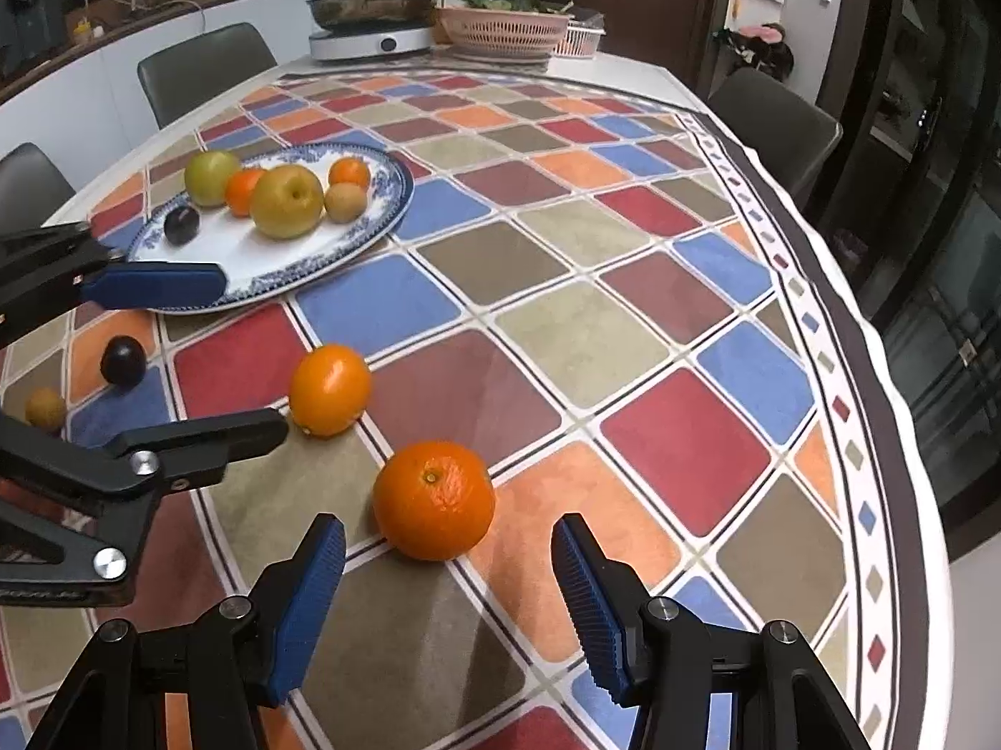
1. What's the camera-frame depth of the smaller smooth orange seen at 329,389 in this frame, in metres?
Roughly 0.160 metres from the viewpoint.
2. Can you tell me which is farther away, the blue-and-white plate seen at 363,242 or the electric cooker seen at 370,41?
That would be the electric cooker.
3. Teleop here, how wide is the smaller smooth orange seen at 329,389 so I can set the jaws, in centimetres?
It measures about 3.1 centimetres.
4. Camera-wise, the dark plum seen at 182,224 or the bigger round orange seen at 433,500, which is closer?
The bigger round orange.
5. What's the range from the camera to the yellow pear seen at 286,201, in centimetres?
Roughly 22.7 centimetres from the viewpoint.
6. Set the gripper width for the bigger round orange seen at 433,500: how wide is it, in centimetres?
The bigger round orange seen at 433,500: about 4.0 centimetres.
